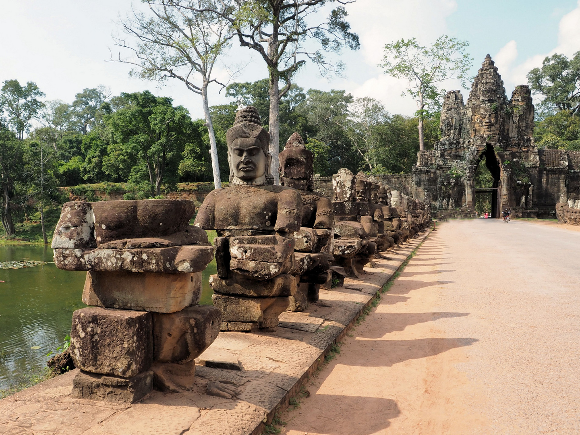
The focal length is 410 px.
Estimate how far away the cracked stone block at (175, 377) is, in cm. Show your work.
Opposite edges: (150, 369), (195, 369)
Actual span ~ 25.9 cm
Span in the image = 195 - 150 = 45 px
Distance from the camera = focal length * actual span / span in the image = 410 * 25.9 / 45 = 236.0 cm
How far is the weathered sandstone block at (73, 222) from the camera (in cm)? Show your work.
Opposite edges: (73, 201), (73, 248)
Actual span ~ 26.8 cm
Span in the image = 248 - 201 = 47 px
Distance from the camera = focal length * actual span / span in the image = 410 * 26.8 / 47 = 233.8 cm
